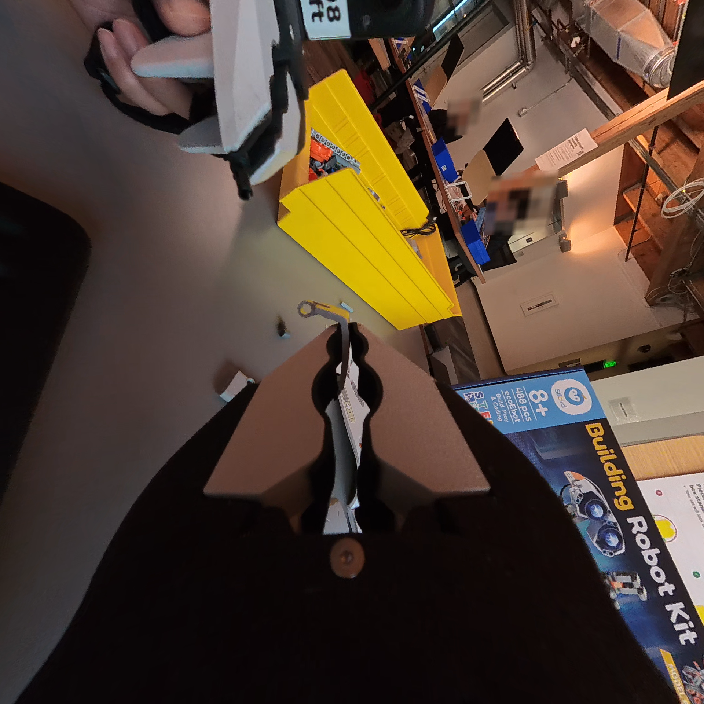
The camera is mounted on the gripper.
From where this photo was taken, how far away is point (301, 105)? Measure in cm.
18.5 centimeters
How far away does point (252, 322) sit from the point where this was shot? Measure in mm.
241 millimeters
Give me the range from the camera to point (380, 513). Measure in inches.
9.6 inches
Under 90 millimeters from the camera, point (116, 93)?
no
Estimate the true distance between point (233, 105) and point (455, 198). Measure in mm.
2625 millimeters
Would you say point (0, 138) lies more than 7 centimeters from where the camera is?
yes
